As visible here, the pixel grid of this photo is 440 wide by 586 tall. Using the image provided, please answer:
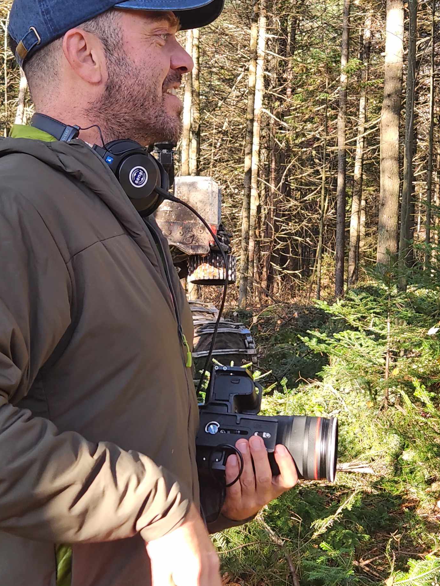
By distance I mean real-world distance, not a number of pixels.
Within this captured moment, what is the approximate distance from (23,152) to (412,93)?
13790 millimetres

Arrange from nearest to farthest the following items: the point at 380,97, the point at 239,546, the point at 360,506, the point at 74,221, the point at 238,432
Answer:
the point at 74,221 < the point at 238,432 < the point at 239,546 < the point at 360,506 < the point at 380,97

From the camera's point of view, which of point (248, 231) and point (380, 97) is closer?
point (248, 231)

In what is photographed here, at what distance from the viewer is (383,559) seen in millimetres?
3857

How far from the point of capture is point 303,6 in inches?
795

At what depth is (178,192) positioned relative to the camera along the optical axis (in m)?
5.87

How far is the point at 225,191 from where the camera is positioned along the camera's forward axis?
23950mm

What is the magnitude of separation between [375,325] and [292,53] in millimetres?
19028

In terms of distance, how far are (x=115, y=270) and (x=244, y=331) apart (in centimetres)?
525

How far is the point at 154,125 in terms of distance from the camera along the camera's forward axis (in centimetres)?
182

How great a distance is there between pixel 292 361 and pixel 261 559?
14.6ft

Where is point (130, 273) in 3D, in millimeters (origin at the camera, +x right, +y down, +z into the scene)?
(-206, -45, 1440)

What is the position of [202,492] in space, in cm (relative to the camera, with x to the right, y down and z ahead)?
(-5, 58, 183)

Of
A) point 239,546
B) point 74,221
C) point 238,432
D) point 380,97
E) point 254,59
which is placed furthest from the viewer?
point 380,97

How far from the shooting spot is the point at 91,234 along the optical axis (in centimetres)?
138

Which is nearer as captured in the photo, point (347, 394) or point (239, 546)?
point (239, 546)

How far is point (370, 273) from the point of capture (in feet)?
16.9

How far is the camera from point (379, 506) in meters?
4.51

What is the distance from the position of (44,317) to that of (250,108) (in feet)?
57.6

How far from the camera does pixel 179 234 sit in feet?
19.2

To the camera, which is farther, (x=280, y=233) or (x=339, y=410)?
(x=280, y=233)

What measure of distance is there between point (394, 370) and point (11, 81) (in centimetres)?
1986

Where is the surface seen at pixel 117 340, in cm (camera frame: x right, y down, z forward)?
(-22, 10, 136)
